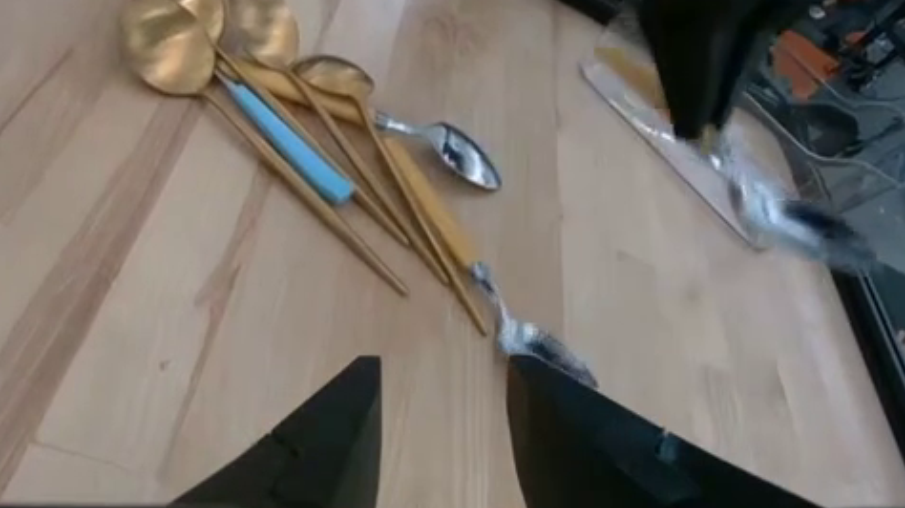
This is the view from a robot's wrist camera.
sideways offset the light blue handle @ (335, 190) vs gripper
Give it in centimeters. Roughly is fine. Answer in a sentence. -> That's 4 centimetres to the left.
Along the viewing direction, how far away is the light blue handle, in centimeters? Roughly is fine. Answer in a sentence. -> I'd say 33 centimetres.
